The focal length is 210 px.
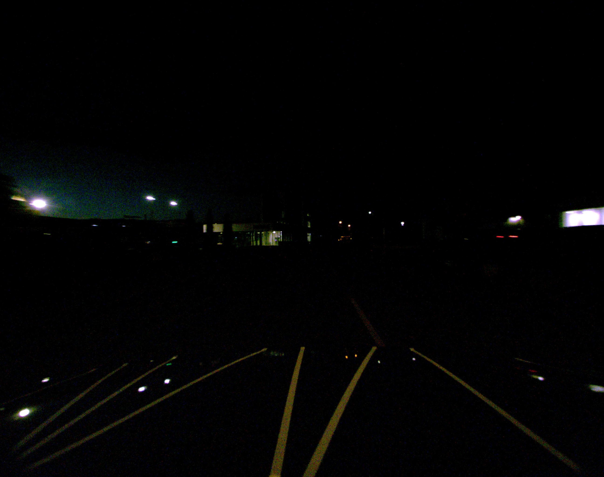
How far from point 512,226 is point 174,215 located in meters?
53.5

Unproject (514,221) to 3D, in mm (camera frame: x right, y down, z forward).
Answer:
(32055, -2911, 32114)

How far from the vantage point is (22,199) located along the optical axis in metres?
15.9

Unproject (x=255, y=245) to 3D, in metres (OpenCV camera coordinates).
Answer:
(-10.26, 0.93, 45.30)

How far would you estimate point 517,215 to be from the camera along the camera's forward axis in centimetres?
3912

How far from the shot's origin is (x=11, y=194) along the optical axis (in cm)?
1535

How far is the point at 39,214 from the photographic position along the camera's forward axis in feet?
124

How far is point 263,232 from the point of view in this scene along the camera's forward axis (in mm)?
47059

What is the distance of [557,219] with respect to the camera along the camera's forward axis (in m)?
23.0

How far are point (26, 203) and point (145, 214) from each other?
5469 cm

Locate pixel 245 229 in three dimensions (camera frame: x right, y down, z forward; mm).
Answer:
(-11604, -2358, 43070)

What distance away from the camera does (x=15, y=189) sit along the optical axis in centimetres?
1608

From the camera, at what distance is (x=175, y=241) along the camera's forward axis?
69.5 ft

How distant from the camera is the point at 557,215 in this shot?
2302 centimetres
